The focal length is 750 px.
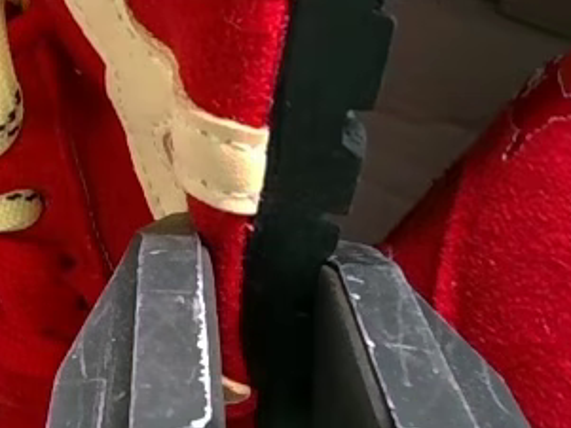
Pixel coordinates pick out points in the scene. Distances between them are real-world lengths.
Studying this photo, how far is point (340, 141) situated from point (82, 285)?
0.060 metres

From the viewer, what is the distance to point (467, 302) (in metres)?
0.113

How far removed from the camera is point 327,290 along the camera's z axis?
3.25 inches

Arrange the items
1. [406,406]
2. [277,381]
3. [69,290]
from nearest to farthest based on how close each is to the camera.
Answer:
[406,406] < [277,381] < [69,290]

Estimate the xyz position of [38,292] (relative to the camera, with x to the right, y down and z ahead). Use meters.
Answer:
(-0.041, 0.013, 0.120)

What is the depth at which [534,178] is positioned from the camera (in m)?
0.117

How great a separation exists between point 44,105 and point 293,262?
5.2cm

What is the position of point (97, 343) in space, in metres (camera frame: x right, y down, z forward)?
(-0.018, 0.012, 0.069)

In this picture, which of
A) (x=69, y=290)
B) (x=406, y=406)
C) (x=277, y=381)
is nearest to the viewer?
(x=406, y=406)

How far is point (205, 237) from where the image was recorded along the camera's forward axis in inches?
3.31

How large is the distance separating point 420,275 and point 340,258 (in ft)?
0.123

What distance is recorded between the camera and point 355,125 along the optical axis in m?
0.080

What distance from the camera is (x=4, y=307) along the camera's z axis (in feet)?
0.402

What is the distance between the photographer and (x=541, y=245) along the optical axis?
11.2 centimetres

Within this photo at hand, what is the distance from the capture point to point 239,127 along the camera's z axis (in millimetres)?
77

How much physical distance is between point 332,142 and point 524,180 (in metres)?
0.049

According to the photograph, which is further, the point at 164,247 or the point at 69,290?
the point at 69,290

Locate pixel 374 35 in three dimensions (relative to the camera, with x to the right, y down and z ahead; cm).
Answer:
(0.9, -1.8, 7.7)

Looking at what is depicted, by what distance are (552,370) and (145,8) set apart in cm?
7.3

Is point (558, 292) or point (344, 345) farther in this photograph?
point (558, 292)

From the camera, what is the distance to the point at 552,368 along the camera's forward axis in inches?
4.21

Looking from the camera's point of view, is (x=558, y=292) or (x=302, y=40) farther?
(x=558, y=292)
